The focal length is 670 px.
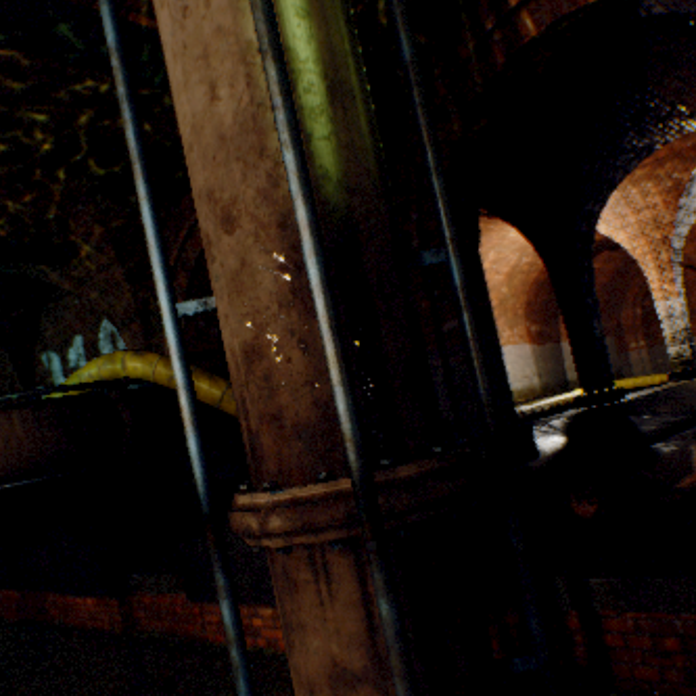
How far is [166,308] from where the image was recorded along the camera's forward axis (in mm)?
3454

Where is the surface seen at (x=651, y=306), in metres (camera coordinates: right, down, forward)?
(11.01, -1.39, 25.95)

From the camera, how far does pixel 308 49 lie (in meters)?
3.23

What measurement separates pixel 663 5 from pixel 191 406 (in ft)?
18.8

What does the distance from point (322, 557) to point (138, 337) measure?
871 centimetres

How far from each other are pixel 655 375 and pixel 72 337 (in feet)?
63.8

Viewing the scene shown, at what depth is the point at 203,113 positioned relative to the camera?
10.7 feet

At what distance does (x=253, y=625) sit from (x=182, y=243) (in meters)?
6.09

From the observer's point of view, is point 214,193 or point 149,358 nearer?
point 214,193

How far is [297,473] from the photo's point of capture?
3.00 metres

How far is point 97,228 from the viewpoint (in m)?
9.78

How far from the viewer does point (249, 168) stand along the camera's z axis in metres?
3.14

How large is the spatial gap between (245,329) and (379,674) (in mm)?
1669

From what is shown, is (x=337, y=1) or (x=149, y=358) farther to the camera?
(x=149, y=358)

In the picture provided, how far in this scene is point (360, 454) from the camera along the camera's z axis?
2.66 metres

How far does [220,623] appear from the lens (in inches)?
262

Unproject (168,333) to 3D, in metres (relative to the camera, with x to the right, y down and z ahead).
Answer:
(-0.95, -0.06, 3.44)

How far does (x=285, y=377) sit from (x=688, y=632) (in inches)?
116

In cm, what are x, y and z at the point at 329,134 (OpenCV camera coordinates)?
(-11, -96, 318)

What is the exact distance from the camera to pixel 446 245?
3.60m
